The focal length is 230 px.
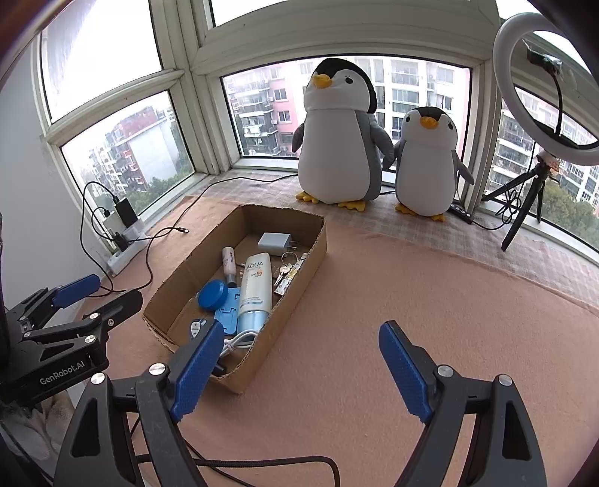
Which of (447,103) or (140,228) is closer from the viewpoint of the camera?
(447,103)

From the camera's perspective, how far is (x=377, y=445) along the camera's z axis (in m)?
0.17

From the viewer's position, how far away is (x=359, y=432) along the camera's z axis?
7.45 inches

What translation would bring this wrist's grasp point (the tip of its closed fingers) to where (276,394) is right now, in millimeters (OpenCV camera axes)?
(-29, 117, 103)

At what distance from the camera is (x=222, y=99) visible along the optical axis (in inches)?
20.97

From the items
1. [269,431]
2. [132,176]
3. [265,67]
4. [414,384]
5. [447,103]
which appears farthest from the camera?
[132,176]

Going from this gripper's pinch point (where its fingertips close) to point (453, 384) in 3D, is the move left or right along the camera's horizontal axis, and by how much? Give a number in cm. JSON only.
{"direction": "right", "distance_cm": 5.2}

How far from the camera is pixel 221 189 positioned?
601mm

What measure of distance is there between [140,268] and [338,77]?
1.794 feet

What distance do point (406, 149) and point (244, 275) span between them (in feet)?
1.15

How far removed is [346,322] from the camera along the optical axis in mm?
286

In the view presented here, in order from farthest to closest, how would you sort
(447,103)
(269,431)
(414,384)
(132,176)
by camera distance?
1. (132,176)
2. (447,103)
3. (269,431)
4. (414,384)

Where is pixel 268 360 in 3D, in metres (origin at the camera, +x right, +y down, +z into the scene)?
(-0.039, 0.122, 0.263)

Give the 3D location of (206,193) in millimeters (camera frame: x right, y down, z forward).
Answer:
(-270, -190, 601)

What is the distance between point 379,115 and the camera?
413mm

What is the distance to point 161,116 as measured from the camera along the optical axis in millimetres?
486

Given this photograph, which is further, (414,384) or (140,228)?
(140,228)

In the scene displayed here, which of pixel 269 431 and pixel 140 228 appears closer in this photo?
pixel 269 431

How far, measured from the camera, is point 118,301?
123 millimetres

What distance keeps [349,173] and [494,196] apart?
13.15 inches

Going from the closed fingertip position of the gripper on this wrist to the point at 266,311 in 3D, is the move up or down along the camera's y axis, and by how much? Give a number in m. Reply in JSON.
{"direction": "down", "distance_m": 0.026}

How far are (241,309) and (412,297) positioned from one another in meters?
0.23

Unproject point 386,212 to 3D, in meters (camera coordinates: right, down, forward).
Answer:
(0.170, -0.095, 0.434)

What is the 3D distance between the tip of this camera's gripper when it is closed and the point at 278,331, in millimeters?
161

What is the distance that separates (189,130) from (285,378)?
2.281ft

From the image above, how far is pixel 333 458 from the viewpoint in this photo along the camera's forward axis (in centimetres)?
17.2

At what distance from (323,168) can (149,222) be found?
47.6cm
